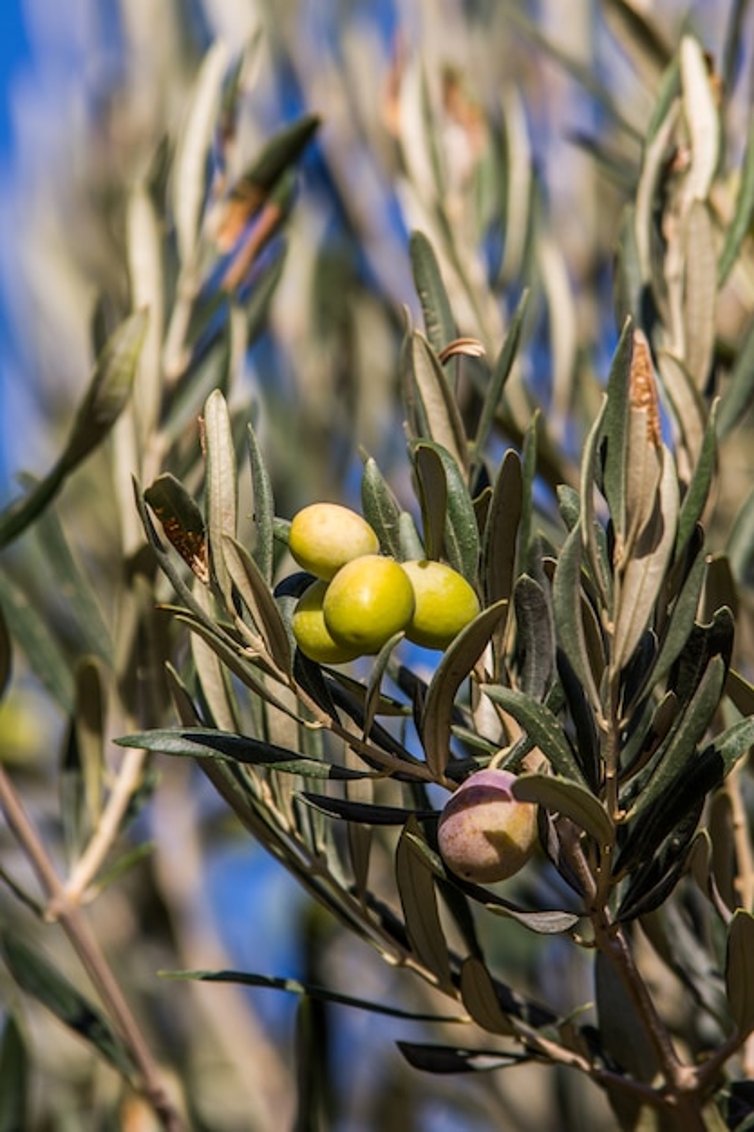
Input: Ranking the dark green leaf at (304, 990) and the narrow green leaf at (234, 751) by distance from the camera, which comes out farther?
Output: The dark green leaf.
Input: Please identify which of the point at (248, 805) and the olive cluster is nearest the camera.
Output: The olive cluster.
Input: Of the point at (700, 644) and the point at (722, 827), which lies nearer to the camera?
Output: The point at (700, 644).
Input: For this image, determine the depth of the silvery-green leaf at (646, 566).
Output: 15.4 in.
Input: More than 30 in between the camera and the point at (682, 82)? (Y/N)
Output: N.
